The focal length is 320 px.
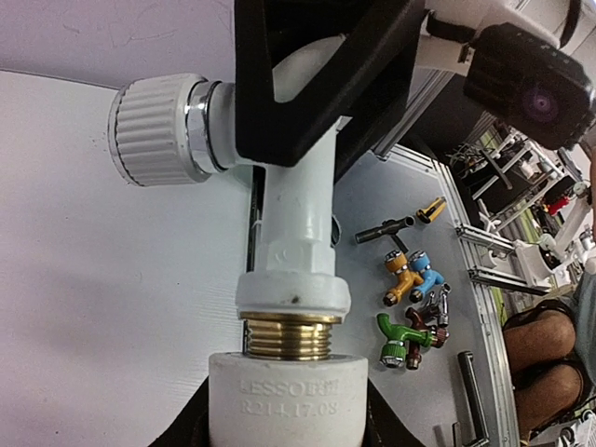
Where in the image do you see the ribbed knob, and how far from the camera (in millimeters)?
(154,130), 83 millimeters

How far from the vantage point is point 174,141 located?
8.3cm

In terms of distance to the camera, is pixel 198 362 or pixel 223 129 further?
pixel 198 362

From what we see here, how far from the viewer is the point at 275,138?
0.069 m

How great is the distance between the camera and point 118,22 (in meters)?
0.463

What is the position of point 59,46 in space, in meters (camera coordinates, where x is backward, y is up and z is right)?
(-0.468, 0.355, -0.477)

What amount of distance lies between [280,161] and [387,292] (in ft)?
1.600

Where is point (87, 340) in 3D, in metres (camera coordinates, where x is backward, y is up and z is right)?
(-0.315, -0.150, -0.249)

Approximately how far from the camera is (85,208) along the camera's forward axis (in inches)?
15.90

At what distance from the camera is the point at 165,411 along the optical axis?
310 mm

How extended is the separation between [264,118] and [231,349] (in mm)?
379

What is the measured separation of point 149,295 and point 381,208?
0.475 meters

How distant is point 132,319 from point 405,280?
43.6 centimetres

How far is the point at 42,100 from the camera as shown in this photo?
0.463 meters

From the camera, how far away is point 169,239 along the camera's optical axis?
1.437 ft

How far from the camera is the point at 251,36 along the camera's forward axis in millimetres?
78

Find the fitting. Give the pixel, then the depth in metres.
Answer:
(284, 400), 0.055 metres

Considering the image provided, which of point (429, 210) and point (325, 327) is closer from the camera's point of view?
point (325, 327)

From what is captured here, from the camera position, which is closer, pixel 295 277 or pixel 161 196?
pixel 295 277
